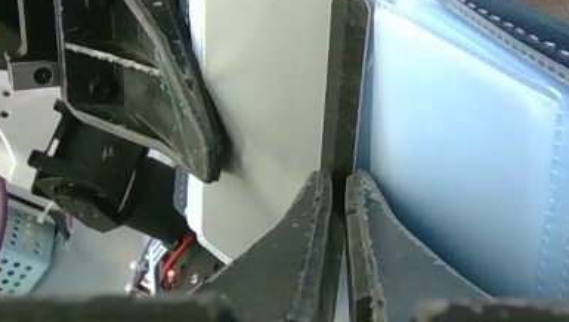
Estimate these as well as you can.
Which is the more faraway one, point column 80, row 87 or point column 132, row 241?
Point column 132, row 241

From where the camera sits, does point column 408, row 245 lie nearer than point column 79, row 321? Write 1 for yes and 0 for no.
0

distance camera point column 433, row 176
12.1cm

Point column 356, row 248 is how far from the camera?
10.2cm

